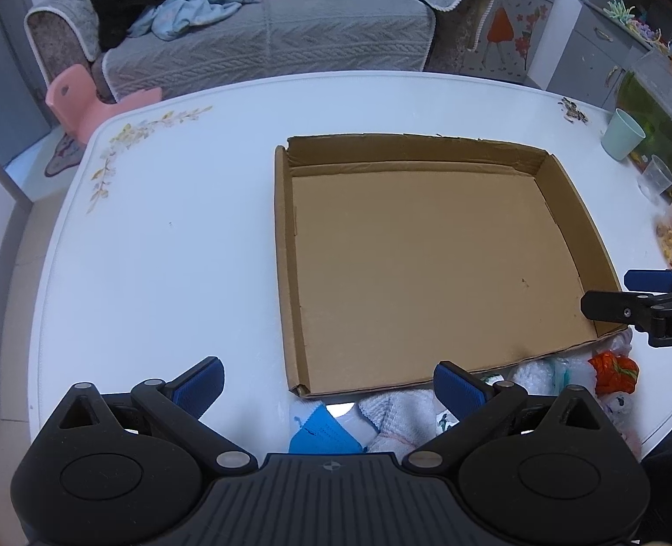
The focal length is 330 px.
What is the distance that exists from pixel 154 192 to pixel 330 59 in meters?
0.86

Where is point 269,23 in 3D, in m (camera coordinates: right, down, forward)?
(-0.199, -0.757, 0.726)

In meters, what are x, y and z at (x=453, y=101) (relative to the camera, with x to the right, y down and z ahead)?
(0.170, -0.247, 0.387)

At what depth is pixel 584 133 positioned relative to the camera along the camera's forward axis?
1.298 feet

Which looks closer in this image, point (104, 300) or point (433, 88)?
point (104, 300)

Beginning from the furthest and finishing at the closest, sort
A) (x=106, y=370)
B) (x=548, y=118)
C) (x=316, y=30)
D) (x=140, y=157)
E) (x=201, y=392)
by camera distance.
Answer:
(x=316, y=30), (x=548, y=118), (x=140, y=157), (x=106, y=370), (x=201, y=392)

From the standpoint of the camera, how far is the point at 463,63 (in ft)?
3.32

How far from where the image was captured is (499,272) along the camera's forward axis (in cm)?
26.2

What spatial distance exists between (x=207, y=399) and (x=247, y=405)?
0.12 m

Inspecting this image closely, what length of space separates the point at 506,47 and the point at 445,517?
5.568 ft

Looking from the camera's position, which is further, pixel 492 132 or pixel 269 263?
pixel 492 132

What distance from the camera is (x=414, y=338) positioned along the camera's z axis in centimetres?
23.5

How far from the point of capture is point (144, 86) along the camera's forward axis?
0.76 m

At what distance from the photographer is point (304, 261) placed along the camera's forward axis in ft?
0.85

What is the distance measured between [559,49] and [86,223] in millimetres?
1834

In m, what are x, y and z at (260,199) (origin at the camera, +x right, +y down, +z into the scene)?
(-0.072, -0.070, 0.292)

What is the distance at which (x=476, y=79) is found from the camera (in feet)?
1.40

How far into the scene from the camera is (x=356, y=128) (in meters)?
0.34

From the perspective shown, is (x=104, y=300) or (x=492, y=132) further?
(x=492, y=132)

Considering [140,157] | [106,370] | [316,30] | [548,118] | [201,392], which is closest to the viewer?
[201,392]

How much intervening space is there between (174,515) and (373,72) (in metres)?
0.52

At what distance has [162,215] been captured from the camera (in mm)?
281

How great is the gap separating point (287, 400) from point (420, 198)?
0.710 ft
